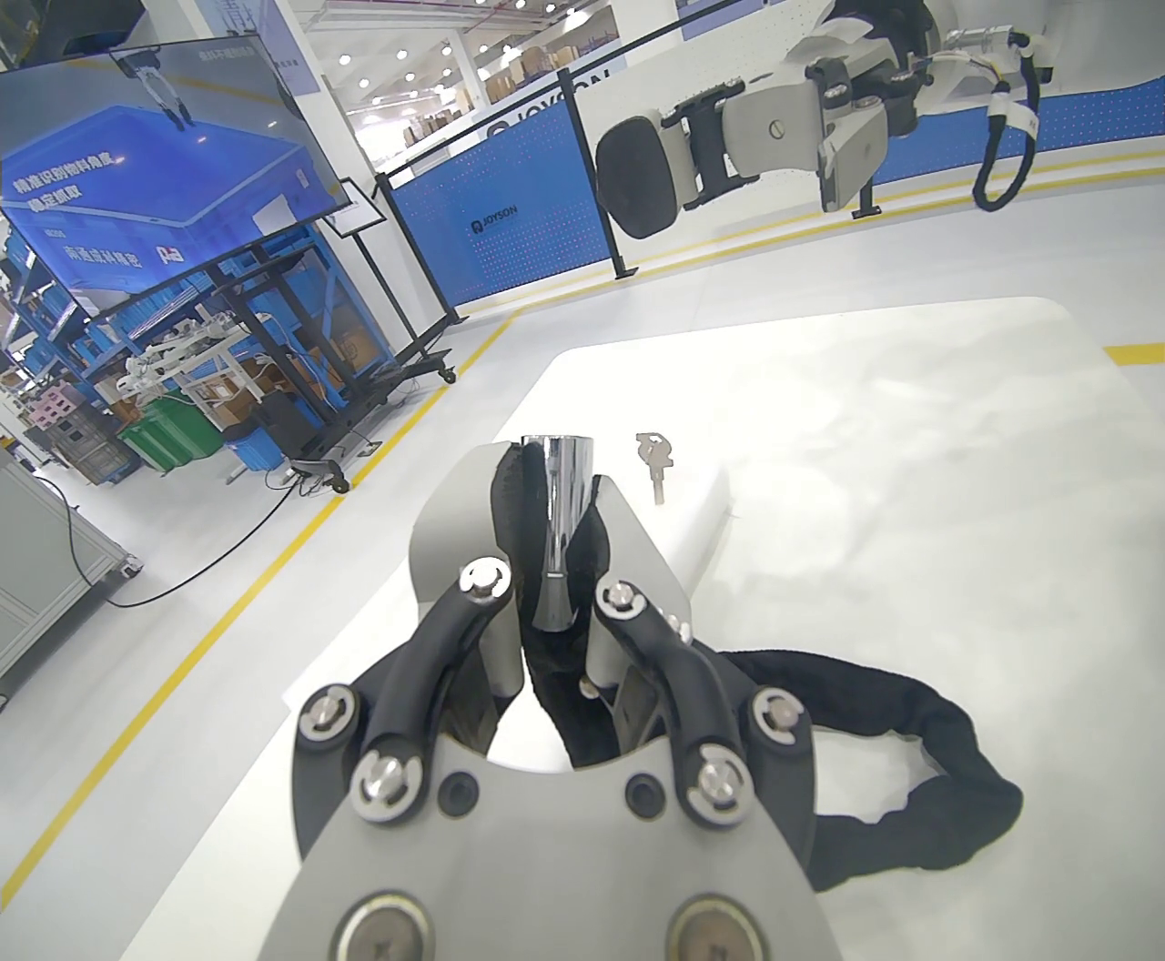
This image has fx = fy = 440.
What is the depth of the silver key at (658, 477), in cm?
32.5
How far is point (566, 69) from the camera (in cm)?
221.9
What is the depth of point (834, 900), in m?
0.169
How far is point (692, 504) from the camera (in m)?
0.312
